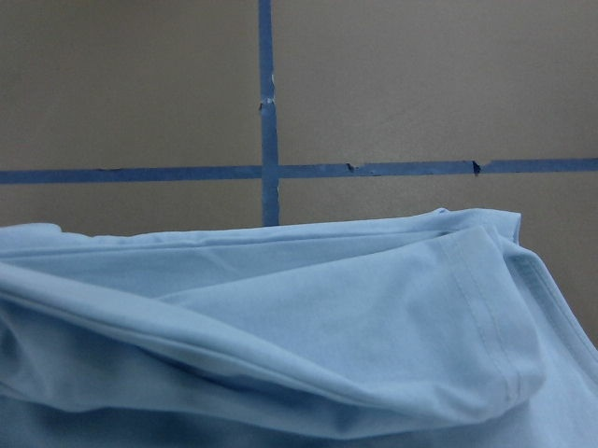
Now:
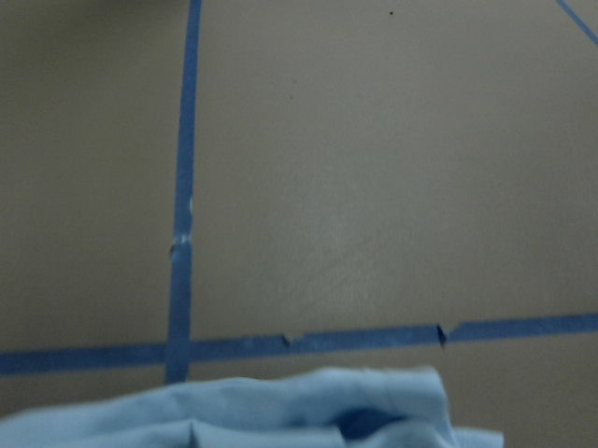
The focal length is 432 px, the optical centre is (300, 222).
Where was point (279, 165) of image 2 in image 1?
[343, 49]
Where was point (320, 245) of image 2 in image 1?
[378, 106]
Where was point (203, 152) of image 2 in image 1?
[279, 40]
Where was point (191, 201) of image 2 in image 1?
[272, 75]
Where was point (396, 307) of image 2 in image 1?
[440, 148]
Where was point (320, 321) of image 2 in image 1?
[378, 156]
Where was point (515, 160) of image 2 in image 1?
[554, 44]
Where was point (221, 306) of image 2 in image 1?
[301, 144]
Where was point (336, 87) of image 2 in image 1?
out of view
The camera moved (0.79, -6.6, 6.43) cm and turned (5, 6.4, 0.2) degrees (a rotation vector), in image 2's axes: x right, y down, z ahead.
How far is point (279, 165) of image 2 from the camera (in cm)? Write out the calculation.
In image 1: (343, 49)
Lens distortion: small
Corrected for the turn = (343, 49) rotated by (-5, -6.4, -0.2) degrees = (293, 92)
Disparity in y = 92 − 165 = -73 px
Pixels from centre = 92 − 222 = -130 px
Depth = (focal length × move down − pixels from centre × move ahead) / disparity = (432 × (-6.6) − (-130) × 6.43) / (-73) = (-2851.2 − (-835.9)) / (-73) = -2015.3 / (-73) = 27.6 cm
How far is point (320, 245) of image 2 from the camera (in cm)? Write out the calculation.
In image 1: (378, 106)
Lens distortion: small
Corrected for the turn = (378, 106) rotated by (-5, -6.4, -0.2) degrees = (328, 147)
Disparity in y = 147 − 245 = -98 px
Pixels from centre = 147 − 222 = -75 px
Depth = (focal length × move down − pixels from centre × move ahead) / disparity = (432 × (-6.6) − (-75) × 6.43) / (-98) = (-2851.2 − (-482.25)) / (-98) = -2368.95 / (-98) = 24.2 cm
